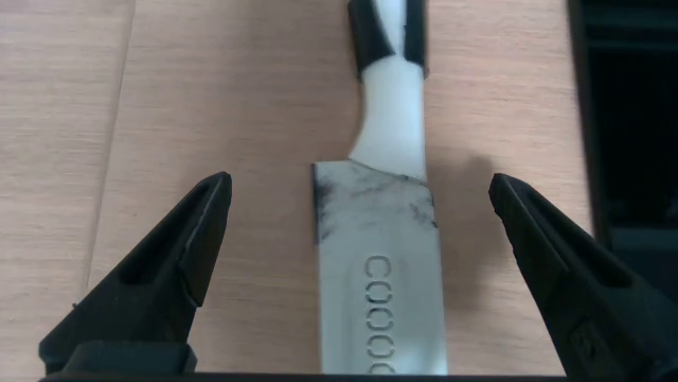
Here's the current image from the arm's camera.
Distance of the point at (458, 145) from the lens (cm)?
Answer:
15.2 cm
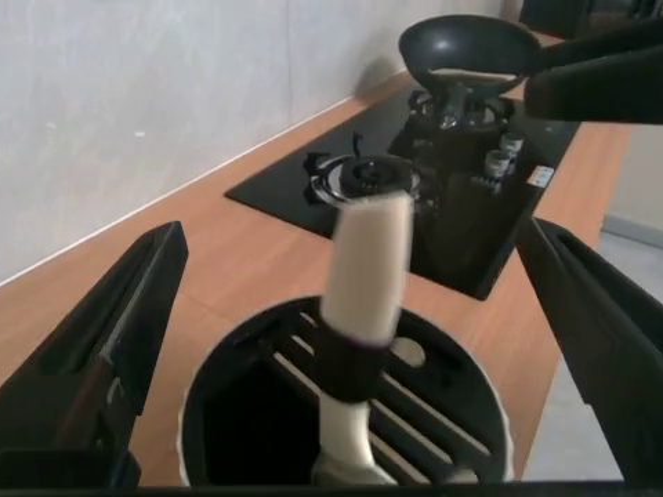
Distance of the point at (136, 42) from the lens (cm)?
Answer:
52.2 cm
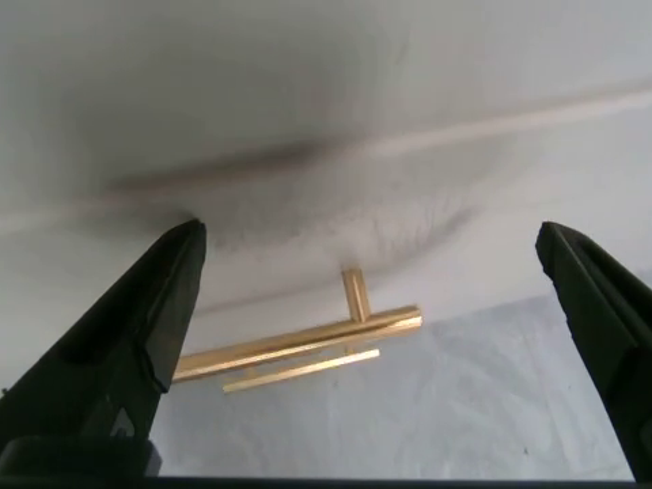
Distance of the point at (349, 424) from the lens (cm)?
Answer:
62.8 cm
